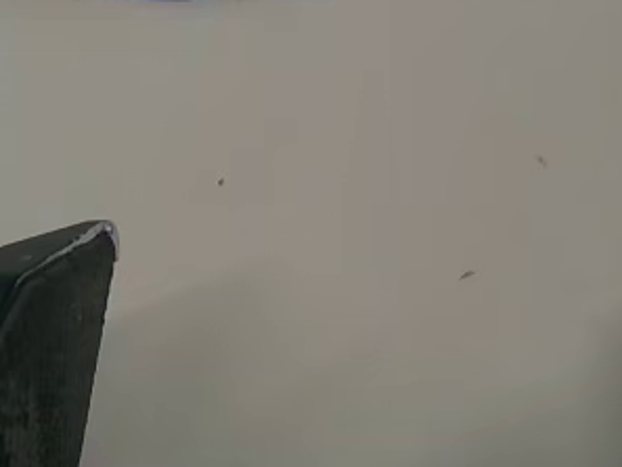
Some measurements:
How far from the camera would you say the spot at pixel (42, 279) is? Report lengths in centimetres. 7.9 cm
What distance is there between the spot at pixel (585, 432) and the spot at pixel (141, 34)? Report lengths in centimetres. 11.2 cm
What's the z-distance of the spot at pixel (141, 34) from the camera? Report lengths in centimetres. 16.5 cm
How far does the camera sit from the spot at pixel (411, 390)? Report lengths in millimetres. 110 mm
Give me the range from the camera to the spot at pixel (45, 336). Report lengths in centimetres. 7.9 cm
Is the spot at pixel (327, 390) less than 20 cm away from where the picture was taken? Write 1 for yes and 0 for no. 1
